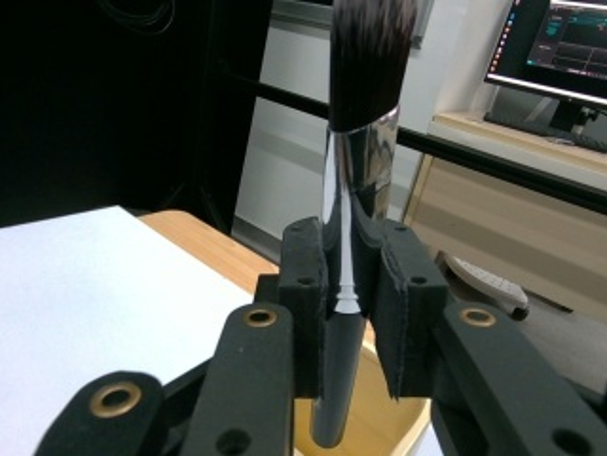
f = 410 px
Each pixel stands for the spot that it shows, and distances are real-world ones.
The estimated distance from the spot at pixel column 450, row 208 to the spot at pixel column 6, row 162 is 1.3 m.
In this image, the depth of the spot at pixel column 482, row 57 is roughly 1.5 m.
Of the spot at pixel column 450, row 208 and the spot at pixel column 6, row 162, the shallower in depth is the spot at pixel column 6, row 162.
Relative to the spot at pixel column 114, row 208, the spot at pixel column 313, row 154 is further back by 1.0 m.
Along the camera's viewing axis, the spot at pixel column 12, row 263 is 0.4 m out.
The Euclidean distance from the spot at pixel column 482, row 57 to the spot at pixel column 238, row 166 measures 1.0 m.
